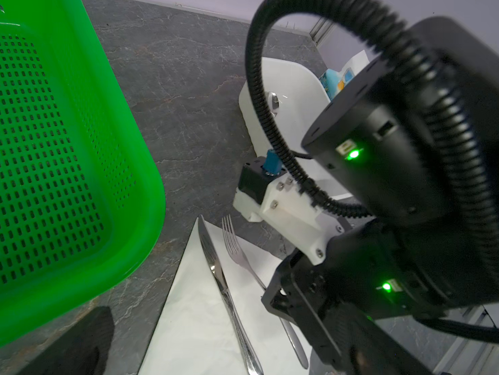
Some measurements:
Q1. Lateral avoidance of the fork at (238, 257): which direction should the gripper move?
A1. left

Q2. which way does the napkin at (193, 363) move in the image to get to the fork at (238, 257), up or down?
A2. up

Q3. To get to the knife at (254, 370), does the fork at (238, 257) need to travel up or down in the frame?
A3. down

